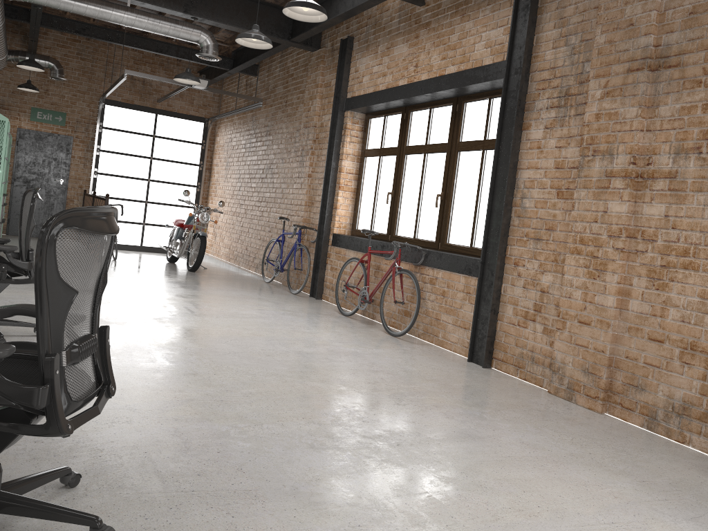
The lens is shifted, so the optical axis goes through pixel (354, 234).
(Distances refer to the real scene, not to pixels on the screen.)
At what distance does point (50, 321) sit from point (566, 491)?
7.74 ft

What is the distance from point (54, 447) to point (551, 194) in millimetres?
3870

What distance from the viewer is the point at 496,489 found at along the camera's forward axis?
9.12ft

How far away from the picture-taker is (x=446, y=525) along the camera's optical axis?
7.82 feet

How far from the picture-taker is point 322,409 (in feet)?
11.9

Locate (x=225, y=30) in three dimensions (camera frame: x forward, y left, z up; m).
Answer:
(11.02, 2.32, 3.68)

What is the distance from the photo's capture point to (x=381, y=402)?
12.8 feet

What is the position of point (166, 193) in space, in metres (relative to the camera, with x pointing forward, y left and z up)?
(13.38, 4.09, 0.89)

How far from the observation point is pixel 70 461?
2534 mm

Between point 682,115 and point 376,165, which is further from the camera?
point 376,165

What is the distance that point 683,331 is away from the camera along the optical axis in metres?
3.85

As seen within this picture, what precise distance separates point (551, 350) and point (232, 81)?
1000 centimetres

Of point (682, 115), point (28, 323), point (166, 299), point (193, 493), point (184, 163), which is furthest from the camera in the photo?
point (184, 163)

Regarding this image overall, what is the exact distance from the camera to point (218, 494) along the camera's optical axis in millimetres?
2406

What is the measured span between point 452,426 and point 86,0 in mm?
6502

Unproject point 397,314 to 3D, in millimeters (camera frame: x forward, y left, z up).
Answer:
(6693, -472, -872)

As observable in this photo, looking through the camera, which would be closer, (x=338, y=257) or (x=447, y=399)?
(x=447, y=399)

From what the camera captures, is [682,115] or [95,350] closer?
[95,350]

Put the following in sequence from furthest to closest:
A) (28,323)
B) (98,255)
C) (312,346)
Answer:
(312,346), (28,323), (98,255)

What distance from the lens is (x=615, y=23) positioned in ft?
14.6

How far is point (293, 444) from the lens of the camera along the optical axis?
3.02 m

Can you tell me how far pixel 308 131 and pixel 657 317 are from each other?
20.0 ft

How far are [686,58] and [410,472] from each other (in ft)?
10.4
